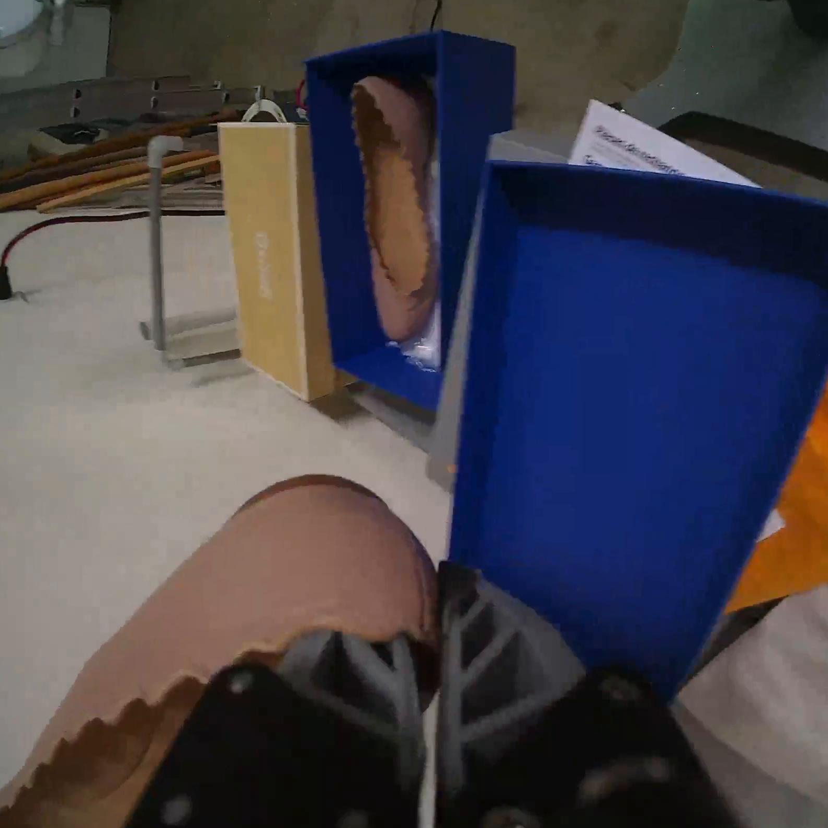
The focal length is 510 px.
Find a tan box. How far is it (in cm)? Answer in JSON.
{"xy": [264, 157], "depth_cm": 47.0}
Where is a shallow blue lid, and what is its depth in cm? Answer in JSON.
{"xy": [660, 319], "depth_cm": 23.9}
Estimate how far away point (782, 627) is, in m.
0.261
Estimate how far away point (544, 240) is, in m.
0.268
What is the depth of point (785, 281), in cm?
19.4
